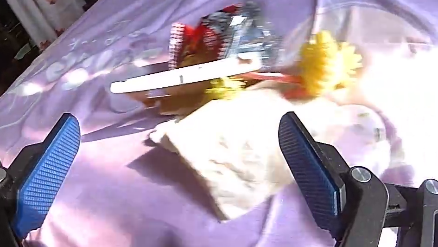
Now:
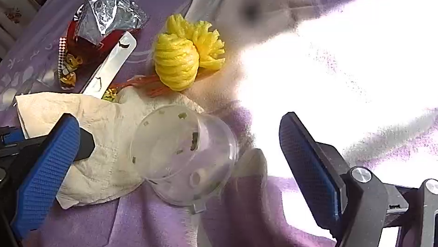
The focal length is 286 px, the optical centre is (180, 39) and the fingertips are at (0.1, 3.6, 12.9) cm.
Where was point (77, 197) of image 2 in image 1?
[233, 195]
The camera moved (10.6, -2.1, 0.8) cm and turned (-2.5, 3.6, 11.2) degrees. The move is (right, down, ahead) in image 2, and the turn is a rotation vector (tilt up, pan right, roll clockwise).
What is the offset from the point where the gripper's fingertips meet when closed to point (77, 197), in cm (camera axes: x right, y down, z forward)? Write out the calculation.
In image 1: (233, 195)
Lens distortion: too large to triangulate
Depth ≈ 15.5 cm
Right of the camera ≈ -6.7 cm
Down from the camera ≈ 10.2 cm
Offset = (right, down, depth) - fingertips = (-6.7, 10.2, 15.5) - (0.1, 3.6, 12.9) = (-6.8, 6.6, 2.6) cm
Would the fingertips close on that exact spot? no
